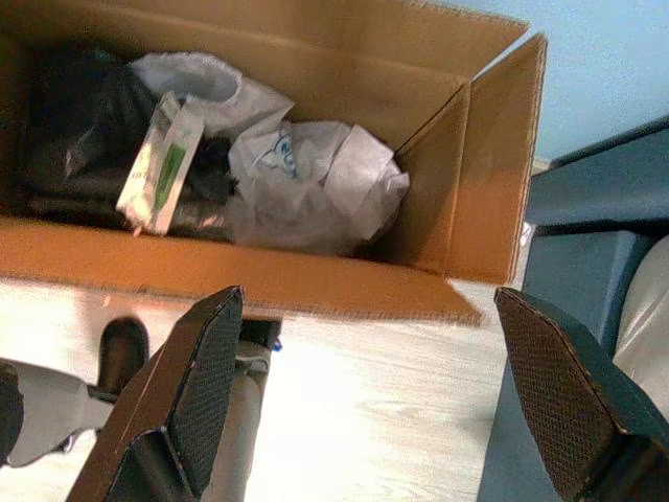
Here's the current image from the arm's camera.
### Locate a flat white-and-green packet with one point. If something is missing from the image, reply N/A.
(x=159, y=161)

